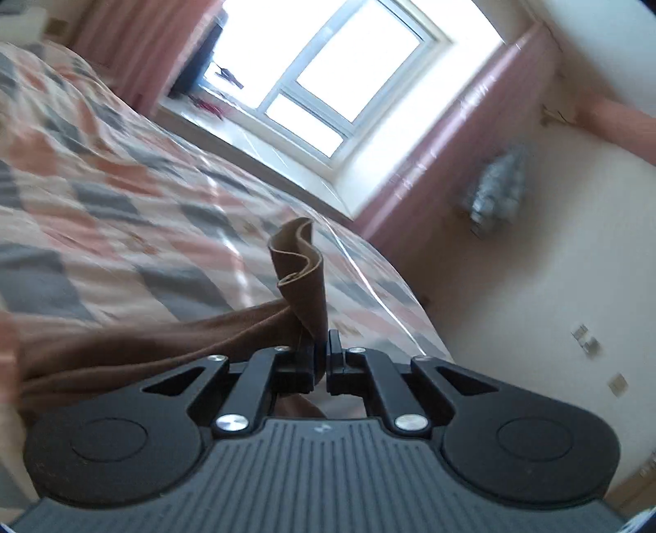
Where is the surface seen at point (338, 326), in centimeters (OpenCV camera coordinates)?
(3.5, 14.9, 71.6)

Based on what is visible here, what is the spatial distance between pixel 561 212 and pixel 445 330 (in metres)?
1.199

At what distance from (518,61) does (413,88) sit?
97.4cm

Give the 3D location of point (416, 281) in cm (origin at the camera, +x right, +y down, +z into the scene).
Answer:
(71.0, 13.9, 225.8)

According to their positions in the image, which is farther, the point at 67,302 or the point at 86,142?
the point at 86,142

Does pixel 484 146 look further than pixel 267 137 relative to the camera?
No

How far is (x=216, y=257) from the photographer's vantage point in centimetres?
61.7

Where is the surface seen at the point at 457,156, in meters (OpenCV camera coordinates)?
(0.839, -0.670, 1.705)

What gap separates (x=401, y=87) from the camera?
222.6 cm

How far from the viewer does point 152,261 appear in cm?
49.5

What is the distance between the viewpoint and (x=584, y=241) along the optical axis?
4.624ft

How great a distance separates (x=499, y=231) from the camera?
6.405ft

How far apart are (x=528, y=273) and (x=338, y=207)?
1394 millimetres

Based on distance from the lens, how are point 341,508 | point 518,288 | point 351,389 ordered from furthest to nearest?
1. point 518,288
2. point 351,389
3. point 341,508

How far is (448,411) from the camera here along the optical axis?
0.066m

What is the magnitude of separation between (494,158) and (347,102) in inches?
50.91

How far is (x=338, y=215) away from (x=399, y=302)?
1086 millimetres

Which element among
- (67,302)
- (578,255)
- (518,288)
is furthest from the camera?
(518,288)

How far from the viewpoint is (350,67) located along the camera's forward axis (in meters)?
2.110

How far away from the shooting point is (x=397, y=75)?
7.064 ft

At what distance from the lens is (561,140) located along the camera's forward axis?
1628 mm

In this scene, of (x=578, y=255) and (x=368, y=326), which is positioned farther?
(x=578, y=255)

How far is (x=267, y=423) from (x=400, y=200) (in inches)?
75.56
